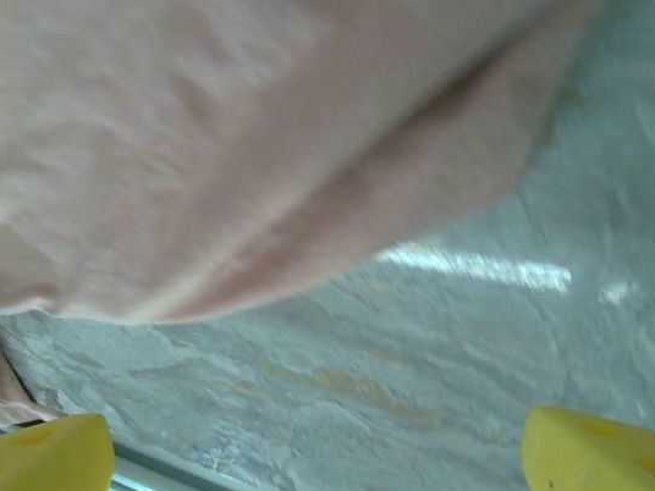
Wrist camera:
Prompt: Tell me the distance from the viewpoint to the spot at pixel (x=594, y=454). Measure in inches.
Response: Approx. 2.9 inches

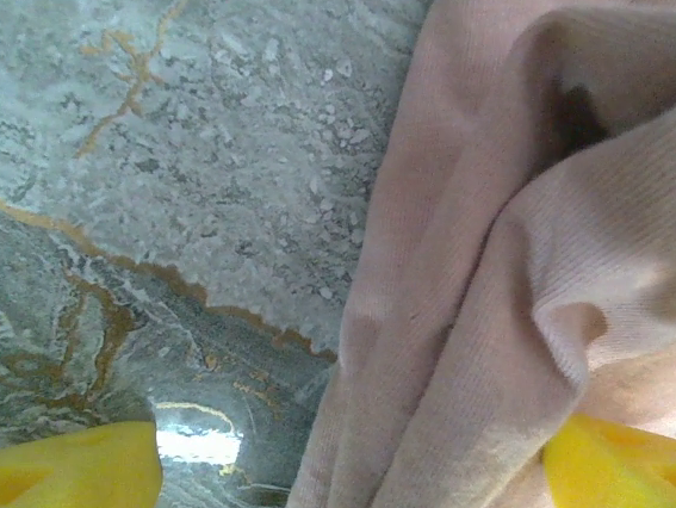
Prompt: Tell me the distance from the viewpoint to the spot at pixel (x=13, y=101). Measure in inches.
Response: Approx. 2.8 inches

